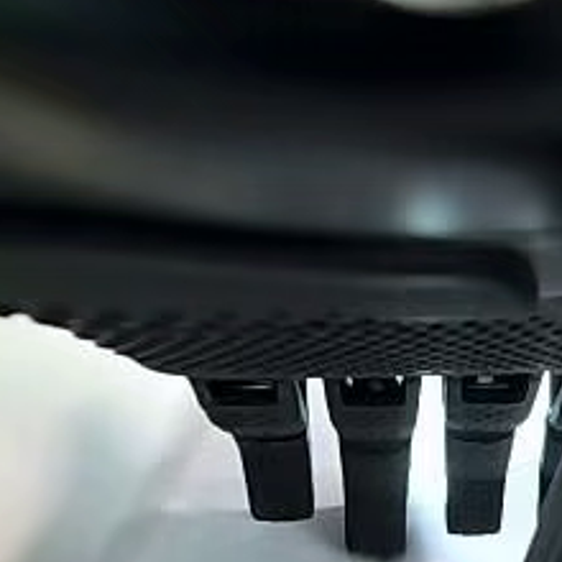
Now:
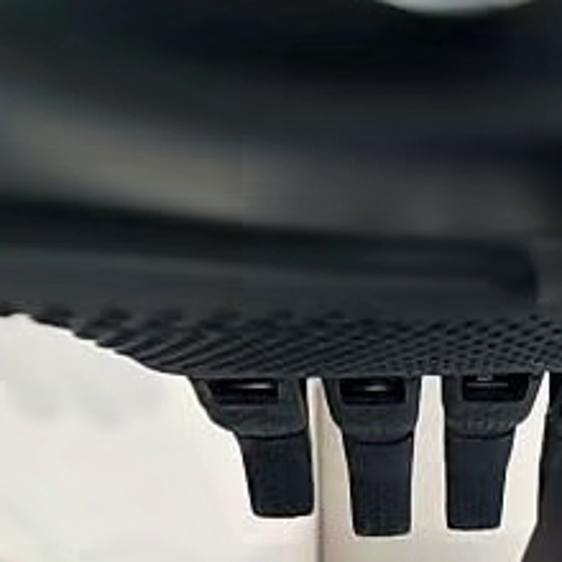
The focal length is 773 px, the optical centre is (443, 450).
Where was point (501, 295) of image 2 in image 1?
on the gripper
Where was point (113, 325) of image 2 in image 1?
on the gripper
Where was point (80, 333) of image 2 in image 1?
on the gripper
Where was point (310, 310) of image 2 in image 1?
on the gripper
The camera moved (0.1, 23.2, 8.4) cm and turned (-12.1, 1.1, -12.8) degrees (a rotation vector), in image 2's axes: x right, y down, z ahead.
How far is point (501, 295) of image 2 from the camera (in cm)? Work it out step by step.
In image 1: it moves with the camera, so can't triangulate
Depth ≈ 6.9 cm
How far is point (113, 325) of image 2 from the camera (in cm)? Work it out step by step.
In image 1: it moves with the camera, so can't triangulate
Depth ≈ 7.7 cm
